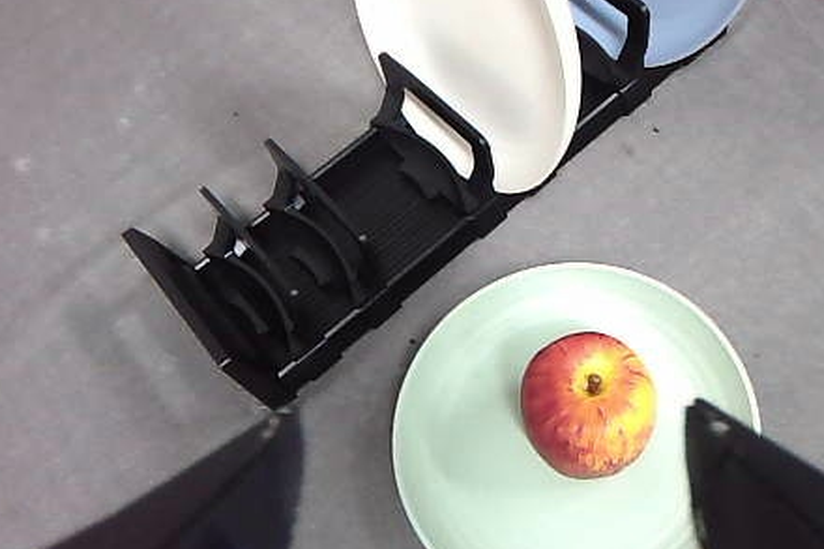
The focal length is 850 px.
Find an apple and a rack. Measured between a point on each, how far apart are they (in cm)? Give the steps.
Apple: pixel (588, 398), depth ≈ 42.4 cm
Rack: pixel (285, 285), depth ≈ 54.1 cm
Gap across the image ≈ 18.8 cm
Depth gap = 54.1 - 42.4 = 11.7 cm
Straight-line distance = √(gap across the image² + depth gap²) = √(18.8² + 11.7²) = 22.1 cm
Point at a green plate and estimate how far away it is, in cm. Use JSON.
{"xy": [551, 548], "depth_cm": 45.5}
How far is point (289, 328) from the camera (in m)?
0.517
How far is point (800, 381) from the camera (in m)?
0.480
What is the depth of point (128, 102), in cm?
66.0
